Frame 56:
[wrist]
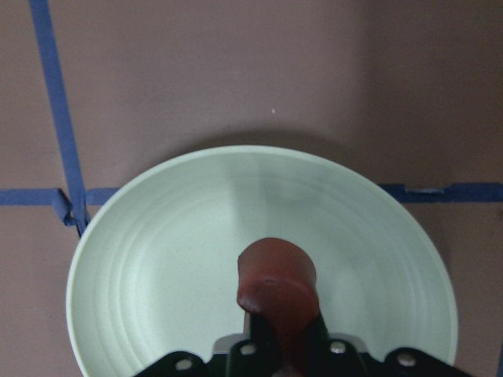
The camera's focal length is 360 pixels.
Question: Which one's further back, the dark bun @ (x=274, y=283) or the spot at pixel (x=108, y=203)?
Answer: spot at pixel (x=108, y=203)

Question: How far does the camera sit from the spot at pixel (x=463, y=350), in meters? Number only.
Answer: 0.203

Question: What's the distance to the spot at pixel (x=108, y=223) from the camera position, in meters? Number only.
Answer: 0.180

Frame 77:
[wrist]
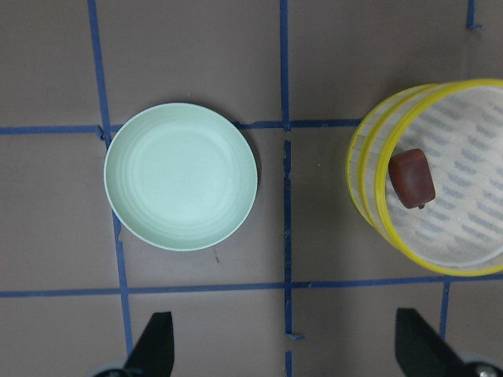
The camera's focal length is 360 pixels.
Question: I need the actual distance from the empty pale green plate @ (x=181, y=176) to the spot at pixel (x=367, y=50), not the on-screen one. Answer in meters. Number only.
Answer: 0.300

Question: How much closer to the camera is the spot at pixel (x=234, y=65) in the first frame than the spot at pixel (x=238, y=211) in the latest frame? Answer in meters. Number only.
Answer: 0.324

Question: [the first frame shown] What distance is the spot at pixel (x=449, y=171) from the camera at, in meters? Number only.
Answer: 0.178

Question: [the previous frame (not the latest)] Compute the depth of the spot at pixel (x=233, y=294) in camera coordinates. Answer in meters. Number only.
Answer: 0.203

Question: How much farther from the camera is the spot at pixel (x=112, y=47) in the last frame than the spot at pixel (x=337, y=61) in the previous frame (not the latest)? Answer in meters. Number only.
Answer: 0.299

